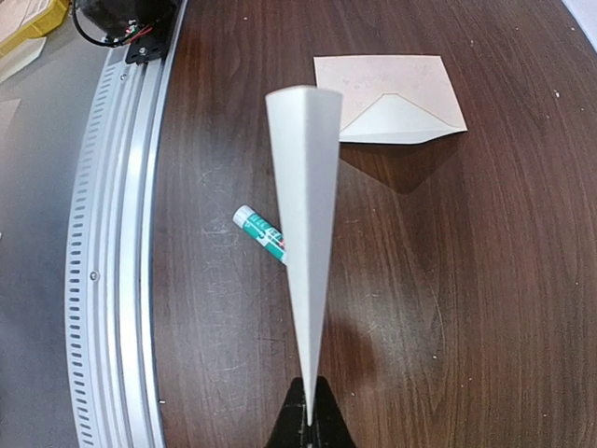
* **in-plane offset from the gripper axis to the envelope located at [401, 102]:** 0.11 metres right, then 0.08 metres up
* **forward reach from the gripper tips to the envelope located at [401, 102]:** 0.29 metres
